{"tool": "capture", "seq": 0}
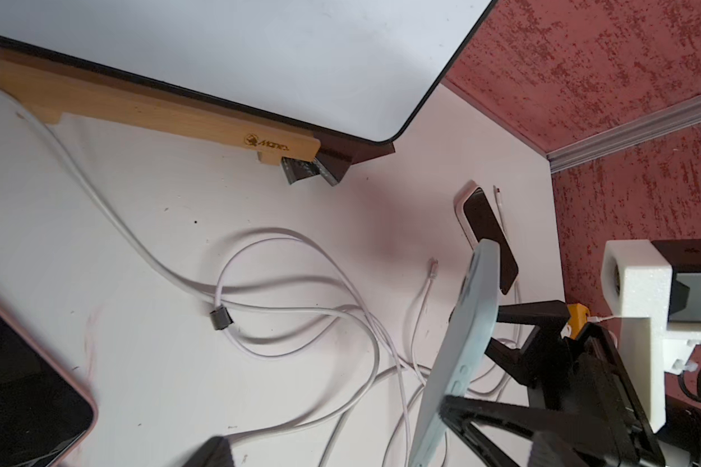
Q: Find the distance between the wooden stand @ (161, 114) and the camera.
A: 0.239 m
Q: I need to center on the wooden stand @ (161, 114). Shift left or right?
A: left
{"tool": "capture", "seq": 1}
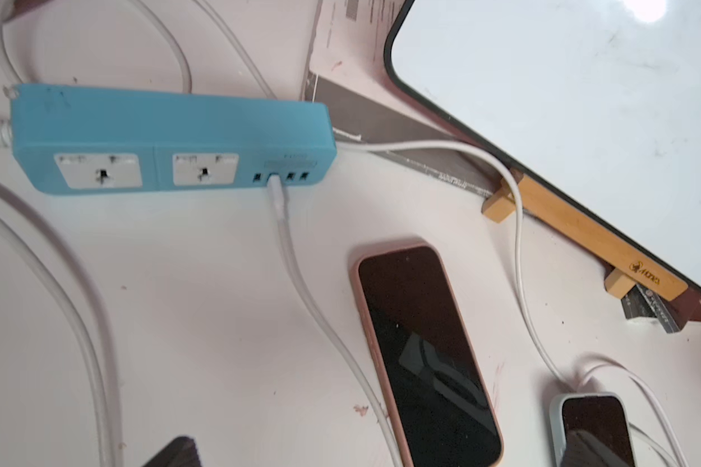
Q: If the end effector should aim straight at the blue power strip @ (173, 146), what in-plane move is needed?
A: 0.108 m to the left / 0.039 m up
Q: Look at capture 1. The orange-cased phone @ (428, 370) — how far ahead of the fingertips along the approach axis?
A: 0.127 m
